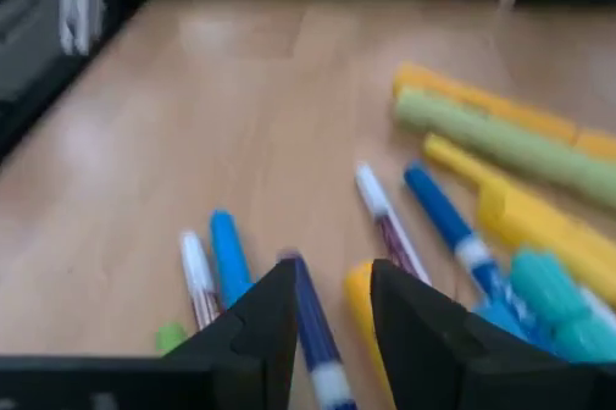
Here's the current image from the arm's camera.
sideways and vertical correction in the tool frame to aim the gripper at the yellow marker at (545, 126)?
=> right 11.7 cm, then up 3.1 cm
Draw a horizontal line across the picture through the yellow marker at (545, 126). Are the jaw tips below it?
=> yes
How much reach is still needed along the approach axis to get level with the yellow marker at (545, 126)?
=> 10.7 cm
